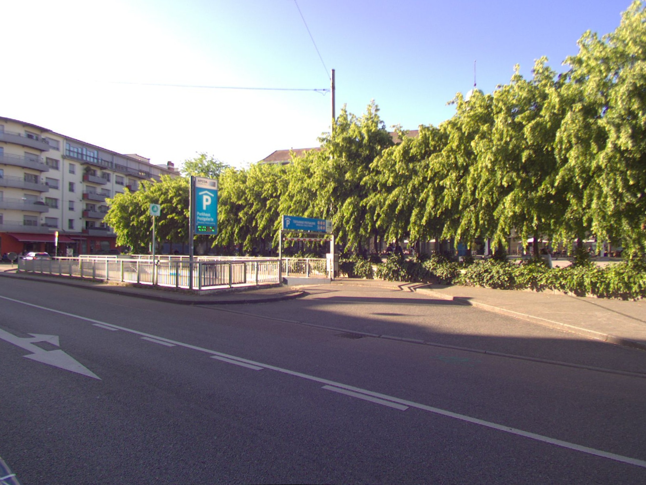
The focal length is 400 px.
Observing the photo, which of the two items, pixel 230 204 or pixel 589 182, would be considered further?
pixel 230 204

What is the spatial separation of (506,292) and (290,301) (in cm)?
719

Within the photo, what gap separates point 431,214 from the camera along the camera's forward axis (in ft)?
52.6

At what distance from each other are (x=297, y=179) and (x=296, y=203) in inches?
89.8

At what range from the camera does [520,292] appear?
45.8 feet

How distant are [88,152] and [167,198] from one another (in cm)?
4097

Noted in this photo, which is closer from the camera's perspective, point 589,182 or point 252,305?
point 252,305

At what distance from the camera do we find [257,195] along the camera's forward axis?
88.8 ft

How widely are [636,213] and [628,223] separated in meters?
0.40

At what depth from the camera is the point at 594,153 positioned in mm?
11233

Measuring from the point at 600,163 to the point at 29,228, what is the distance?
61.4m

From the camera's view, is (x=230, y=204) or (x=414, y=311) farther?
(x=230, y=204)

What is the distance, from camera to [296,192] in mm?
22096

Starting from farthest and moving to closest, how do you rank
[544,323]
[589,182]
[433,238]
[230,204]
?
[230,204] > [433,238] > [589,182] > [544,323]

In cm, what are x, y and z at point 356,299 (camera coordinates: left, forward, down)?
(-106, 1298, 176)

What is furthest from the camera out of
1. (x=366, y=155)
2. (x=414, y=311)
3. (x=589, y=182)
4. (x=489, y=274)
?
(x=366, y=155)

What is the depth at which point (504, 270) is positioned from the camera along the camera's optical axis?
14.5 meters

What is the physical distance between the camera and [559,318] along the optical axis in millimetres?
9153

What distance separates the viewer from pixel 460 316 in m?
9.85

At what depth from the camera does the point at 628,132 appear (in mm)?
10352

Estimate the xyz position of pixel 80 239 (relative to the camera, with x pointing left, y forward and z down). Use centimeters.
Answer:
(3775, 6004, -39)

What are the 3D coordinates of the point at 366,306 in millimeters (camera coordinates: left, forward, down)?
(-1219, 11512, 1744)

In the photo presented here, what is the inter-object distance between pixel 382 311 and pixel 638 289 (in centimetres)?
708
